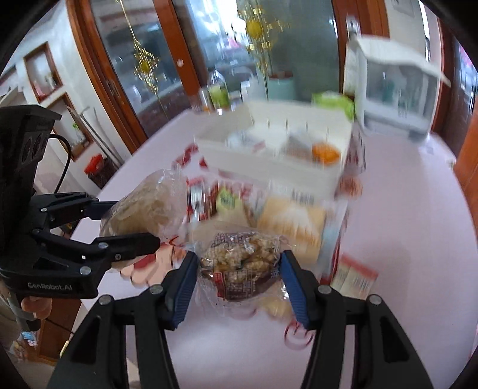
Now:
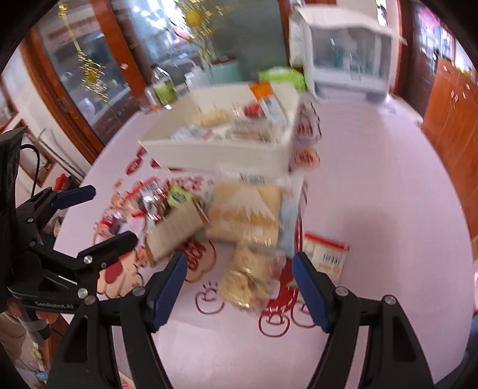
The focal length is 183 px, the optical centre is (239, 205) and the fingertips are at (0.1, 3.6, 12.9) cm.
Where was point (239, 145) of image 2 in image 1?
[292, 163]
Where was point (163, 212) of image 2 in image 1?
[210, 212]
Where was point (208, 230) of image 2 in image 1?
[254, 239]
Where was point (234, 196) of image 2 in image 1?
[284, 211]
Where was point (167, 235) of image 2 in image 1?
[212, 235]
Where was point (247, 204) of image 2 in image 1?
[295, 221]
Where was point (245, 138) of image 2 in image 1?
[296, 157]
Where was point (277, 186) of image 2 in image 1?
[323, 209]
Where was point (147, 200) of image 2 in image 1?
[194, 197]
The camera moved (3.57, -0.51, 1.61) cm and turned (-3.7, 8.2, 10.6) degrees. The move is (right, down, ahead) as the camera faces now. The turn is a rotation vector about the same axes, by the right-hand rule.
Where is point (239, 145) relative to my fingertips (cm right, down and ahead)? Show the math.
In image 1: (292, 163)
Lens distortion: too large to triangulate
Depth ≈ 25.2 cm
Right of the camera ≈ 0.0 cm
Down from the camera ≈ -8.6 cm
From the fingertips = (right, down, depth) − fingertips = (0.0, -8.6, 25.2) − (0.1, 3.6, 12.9) = (-0.1, -12.2, 12.3) cm
Between the fingers? no
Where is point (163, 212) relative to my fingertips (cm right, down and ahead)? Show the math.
In image 1: (210, 212)
Lens distortion: too large to triangulate
Depth ≈ 30.5 cm
Right of the camera ≈ -13.5 cm
Down from the camera ≈ 1.1 cm
From the fingertips = (right, down, depth) − fingertips = (-13.5, 1.1, 30.5) − (0.1, 3.6, 12.9) = (-13.6, -2.5, 17.6) cm
Between the fingers? no
